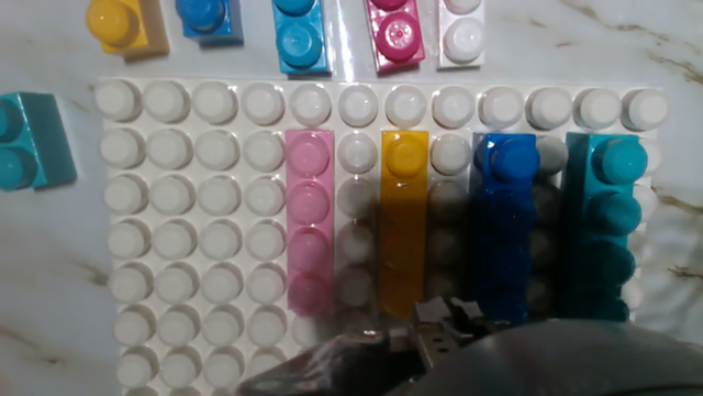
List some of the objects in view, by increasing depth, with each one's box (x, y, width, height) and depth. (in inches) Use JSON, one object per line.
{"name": "blue toy building block", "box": [470, 133, 70, 190], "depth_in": 11.7}
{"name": "blue toy building block", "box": [272, 0, 58, 75], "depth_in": 11.9}
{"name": "pink toy building block", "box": [366, 0, 59, 72], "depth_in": 12.0}
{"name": "yellow toy building block", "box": [86, 0, 83, 59], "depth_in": 12.1}
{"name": "blue toy building block", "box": [558, 133, 89, 188], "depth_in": 12.1}
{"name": "pink toy building block", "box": [286, 131, 49, 186], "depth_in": 12.7}
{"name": "yellow toy building block", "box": [379, 131, 49, 187], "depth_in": 12.7}
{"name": "white toy building block", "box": [436, 0, 51, 69], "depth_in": 12.7}
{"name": "blue toy building block", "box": [0, 92, 77, 99], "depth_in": 13.2}

